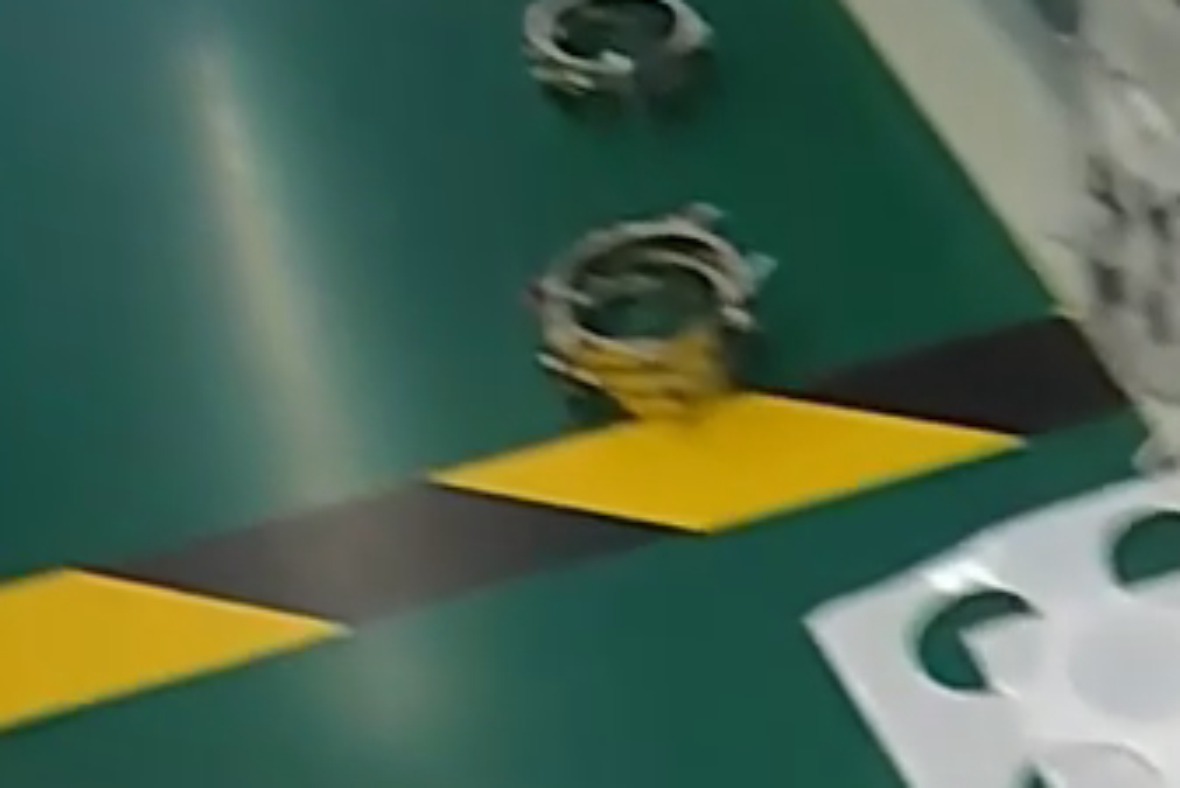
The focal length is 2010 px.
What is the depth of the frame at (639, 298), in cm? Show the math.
Edges: (532, 286), (765, 286)
Actual size ≈ 5.6 cm
Apparent size = 765 - 532 = 233 px
Distance from the camera = focal length * actual size / apparent size = 2010 * 5.6 / 233 = 48.3 cm
